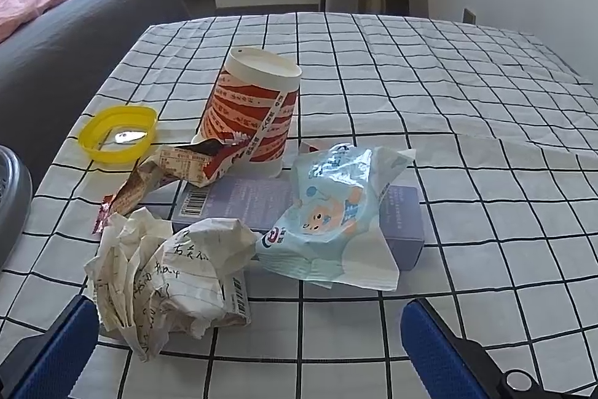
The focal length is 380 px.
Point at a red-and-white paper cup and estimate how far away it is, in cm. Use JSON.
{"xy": [255, 93], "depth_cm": 23.5}
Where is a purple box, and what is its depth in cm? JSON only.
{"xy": [258, 202], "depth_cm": 22.7}
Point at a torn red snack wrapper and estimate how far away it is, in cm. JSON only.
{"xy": [200, 163], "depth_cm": 22.9}
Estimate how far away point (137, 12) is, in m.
0.921
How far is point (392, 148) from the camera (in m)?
0.300
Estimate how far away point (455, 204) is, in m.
0.250
